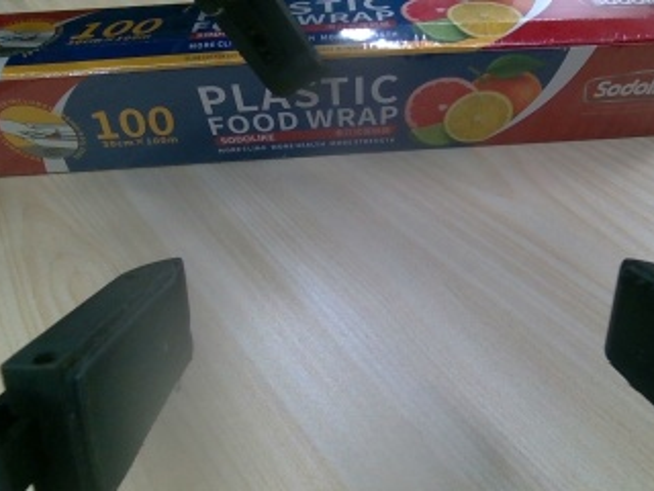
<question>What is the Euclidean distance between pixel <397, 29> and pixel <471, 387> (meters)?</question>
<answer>Roughly 0.143 meters</answer>
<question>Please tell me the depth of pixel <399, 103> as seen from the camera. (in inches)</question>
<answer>Roughly 7.6 inches</answer>
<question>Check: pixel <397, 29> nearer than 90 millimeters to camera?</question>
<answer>No</answer>
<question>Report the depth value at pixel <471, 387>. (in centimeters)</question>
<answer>Roughly 14.6 centimeters</answer>
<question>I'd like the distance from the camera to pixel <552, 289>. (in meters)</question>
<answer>Roughly 0.165 meters</answer>
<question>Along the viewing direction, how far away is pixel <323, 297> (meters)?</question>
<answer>Roughly 0.170 meters</answer>
